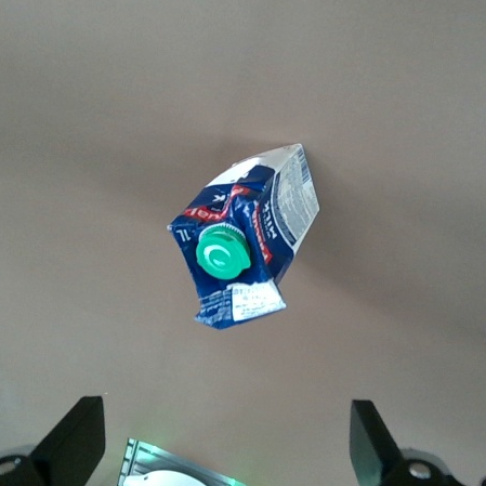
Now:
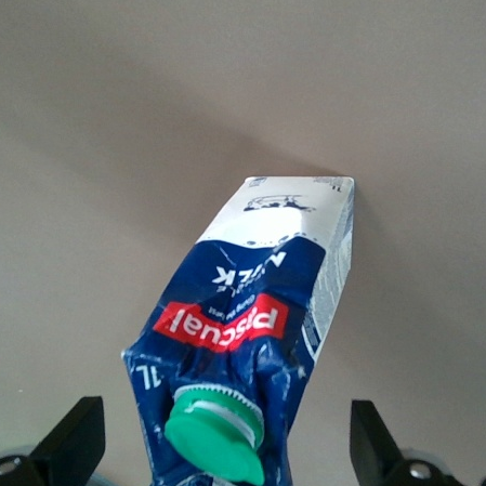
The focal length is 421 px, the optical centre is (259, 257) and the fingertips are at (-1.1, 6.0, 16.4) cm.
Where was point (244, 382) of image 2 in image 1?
[230, 218]
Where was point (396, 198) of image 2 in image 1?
[333, 149]
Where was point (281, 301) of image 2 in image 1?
[246, 187]
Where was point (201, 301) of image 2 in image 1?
[206, 205]
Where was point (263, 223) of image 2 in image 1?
[238, 169]
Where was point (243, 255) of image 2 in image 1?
[228, 186]
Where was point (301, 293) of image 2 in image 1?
[259, 184]
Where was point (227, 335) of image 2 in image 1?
[222, 213]
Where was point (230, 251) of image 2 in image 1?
[221, 188]
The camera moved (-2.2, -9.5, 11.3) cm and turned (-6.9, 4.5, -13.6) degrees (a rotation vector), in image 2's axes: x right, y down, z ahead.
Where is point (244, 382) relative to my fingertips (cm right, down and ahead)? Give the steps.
In image 1: (230, 218)
Lens distortion: small
Without the rotation = (230, 218) rotated by (6.9, -4.5, 13.6) degrees = (212, 156)
Shift in y = 156 − 382 = -226 px
Pixels from centre = 156 − 257 = -101 px
Depth = (focal length × move down − pixels from centre × move ahead) / shift = (421 × (-9.5) − (-101) × 11.3) / (-226) = (-3999.5 − (-1141.3)) / (-226) = -2858.2 / (-226) = 12.6 cm
Right of the camera = (x − centre x) × depth / focal length = (244 − 259) × 12.6 / 421 = -0.4 cm
Down from the camera = (y − centre y) × depth / focal length = (382 − 257) × 12.6 / 421 = 3.7 cm
From the fingertips = (right, down, depth) − fingertips = (-0.4, 3.7, 12.6) − (-1.1, 6.0, 16.4) = (0.7, -2.3, -3.8) cm
Is that point where the fingertips would close? no
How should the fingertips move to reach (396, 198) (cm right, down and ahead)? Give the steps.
In image 1: (333, 149)
Lens distortion: small
Without the rotation = (333, 149) rotated by (6.9, -4.5, 13.6) degrees = (331, 113)
Shift in y = 113 − 198 = -85 px
Pixels from centre = 113 − 257 = -144 px
Depth = (focal length × move down − pixels from centre × move ahead) / shift = (421 × (-9.5) − (-144) × 11.3) / (-85) = (-3999.5 − (-1627.2)) / (-85) = -2372.3 / (-85) = 27.9 cm
Right of the camera = (x − centre x) × depth / focal length = (396 − 259) × 27.9 / 421 = 9.1 cm
Down from the camera = (y − centre y) × depth / focal length = (198 − 257) × 27.9 / 421 = -3.9 cm
From the fingertips = (right, down, depth) − fingertips = (9.1, -3.9, 27.9) − (-1.1, 6.0, 16.4) = (10.2, -9.9, 11.5) cm
Is that point where the fingertips would close? no
